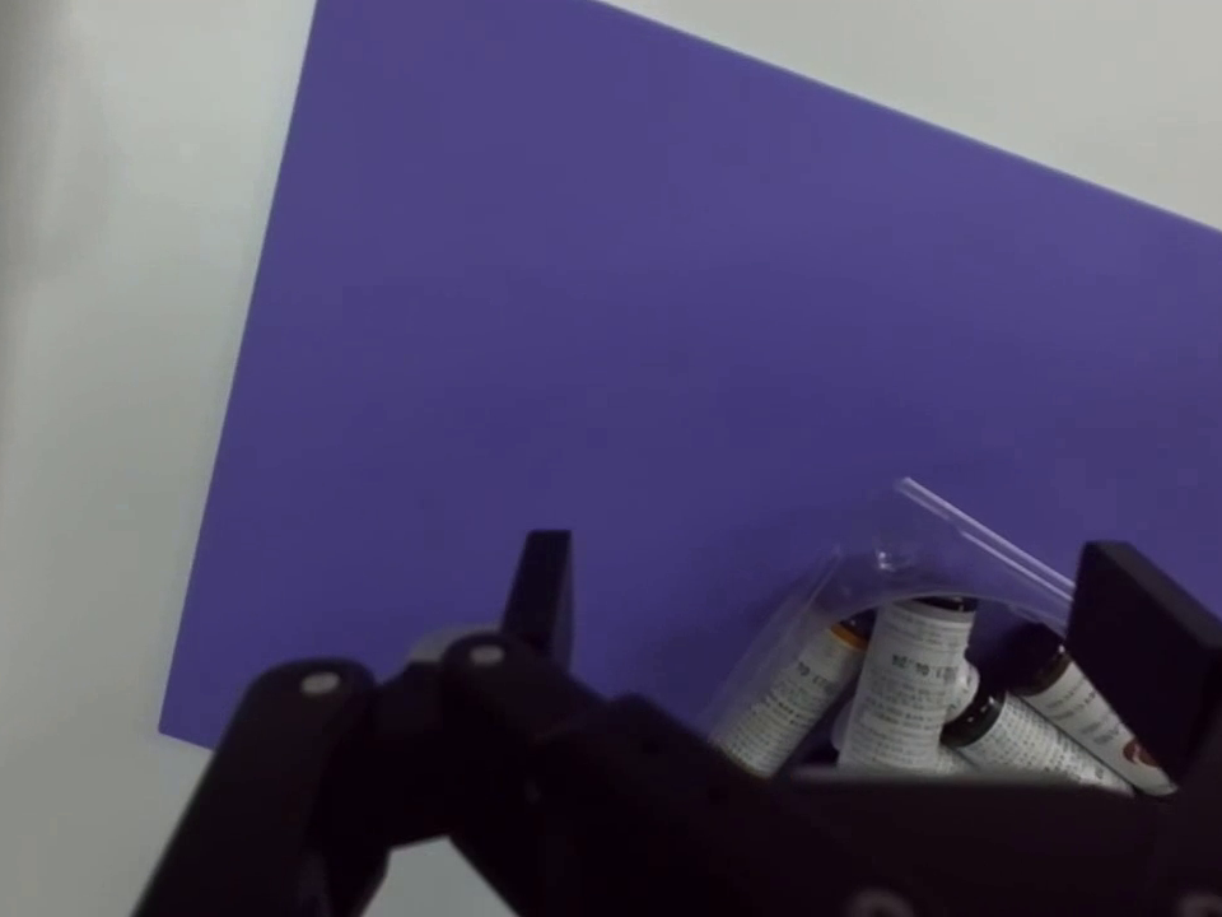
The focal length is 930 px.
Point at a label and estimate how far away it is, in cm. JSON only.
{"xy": [922, 634], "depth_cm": 23.8}
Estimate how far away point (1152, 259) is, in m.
0.250
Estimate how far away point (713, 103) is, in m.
0.246
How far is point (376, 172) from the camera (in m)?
0.256
